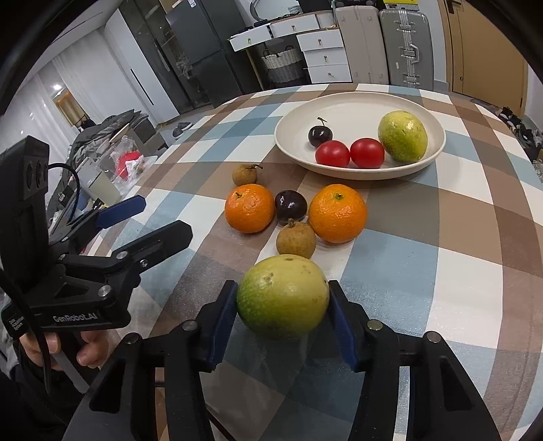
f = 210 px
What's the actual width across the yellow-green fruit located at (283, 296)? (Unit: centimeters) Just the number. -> 4.9
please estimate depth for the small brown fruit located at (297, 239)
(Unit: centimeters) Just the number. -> 14.2
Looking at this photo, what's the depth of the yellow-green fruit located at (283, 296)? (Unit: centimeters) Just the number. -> 9.7
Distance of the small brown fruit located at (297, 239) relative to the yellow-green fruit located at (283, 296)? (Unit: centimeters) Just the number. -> 5.3
